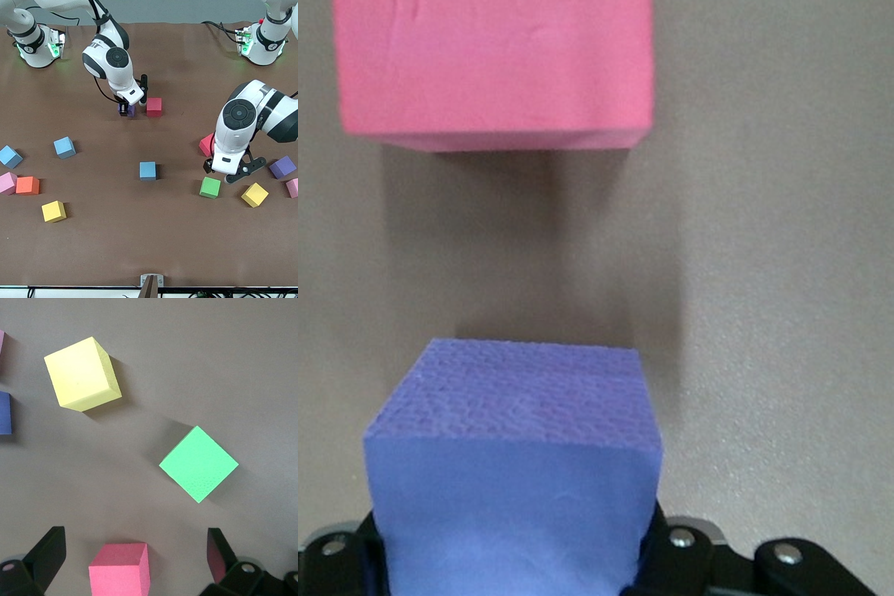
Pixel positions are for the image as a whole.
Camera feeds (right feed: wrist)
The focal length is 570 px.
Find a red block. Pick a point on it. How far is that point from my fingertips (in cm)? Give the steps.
Where the fingertips would meet: at (522, 486), depth ≈ 16.4 cm
Red block: at (490, 27), depth ≈ 10.1 cm
Ahead = object depth - fingertip depth = 10.1 - 16.4 = -6.3 cm
Right of the fingertips ≈ -0.1 cm
Down from the fingertips ≈ -10.5 cm
Straight-line distance = √(ahead² + right² + down²) = √((-6.3)² + (-0.1)² + (-10.5)²) = 12.2 cm
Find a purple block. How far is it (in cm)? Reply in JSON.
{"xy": [511, 468], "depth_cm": 10.9}
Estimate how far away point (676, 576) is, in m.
0.100
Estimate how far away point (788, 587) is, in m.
0.098
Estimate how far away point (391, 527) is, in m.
0.114
